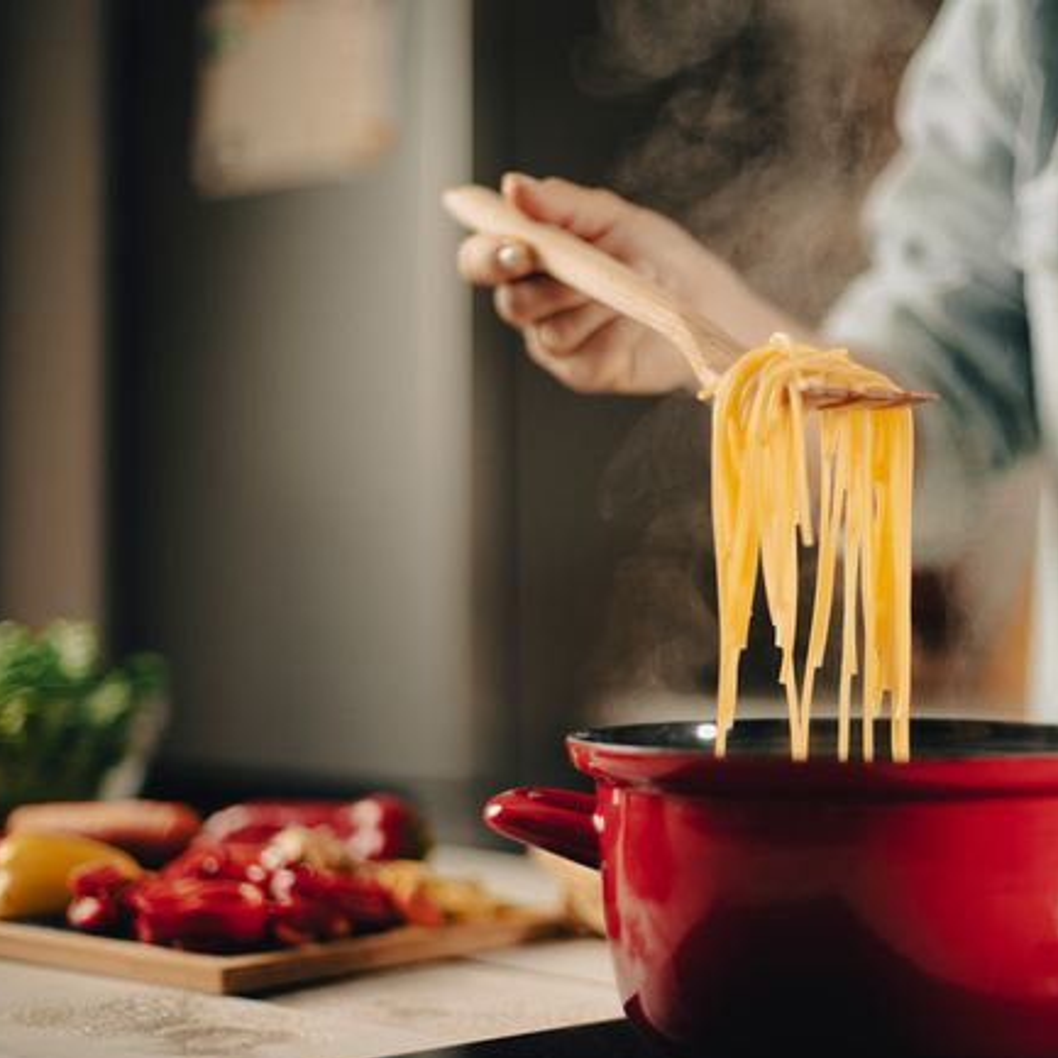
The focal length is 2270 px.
nearer of the red bell pepper @ <340, 817> and the wooden spoon = wooden spoon
the spaghetti grip opening (centimeters) = 7.9
